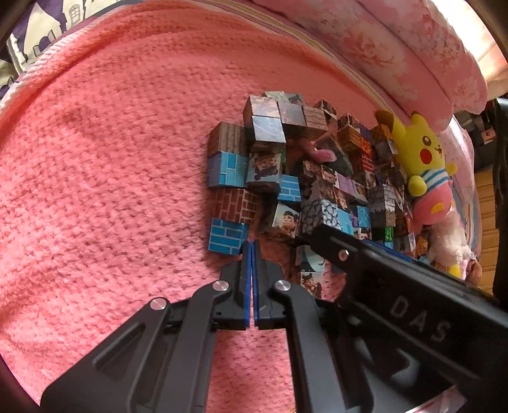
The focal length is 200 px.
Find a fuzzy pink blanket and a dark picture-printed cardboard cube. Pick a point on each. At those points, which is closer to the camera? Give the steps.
Fuzzy pink blanket: at (104, 217), depth ≈ 9.5 cm
Dark picture-printed cardboard cube: at (263, 171), depth ≈ 12.3 cm
Comparison: 9.5 < 12.3
Answer: fuzzy pink blanket
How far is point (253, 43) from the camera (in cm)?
16.8
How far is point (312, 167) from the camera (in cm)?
15.2
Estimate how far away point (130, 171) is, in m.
0.107
